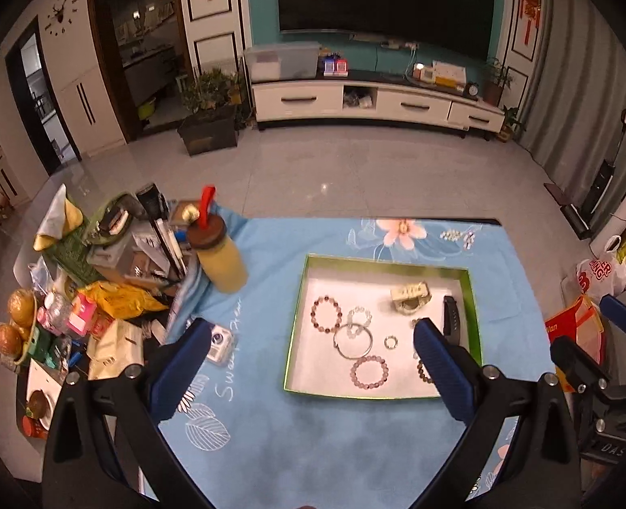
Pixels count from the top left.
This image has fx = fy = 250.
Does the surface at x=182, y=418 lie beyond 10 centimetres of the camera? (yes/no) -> yes
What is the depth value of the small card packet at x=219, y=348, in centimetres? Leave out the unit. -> 33.3
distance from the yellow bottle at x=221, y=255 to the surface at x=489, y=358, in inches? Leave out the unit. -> 19.2
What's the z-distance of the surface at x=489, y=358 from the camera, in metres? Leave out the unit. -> 0.331
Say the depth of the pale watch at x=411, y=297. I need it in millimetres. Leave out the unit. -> 353
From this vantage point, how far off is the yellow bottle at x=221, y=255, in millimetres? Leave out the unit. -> 353
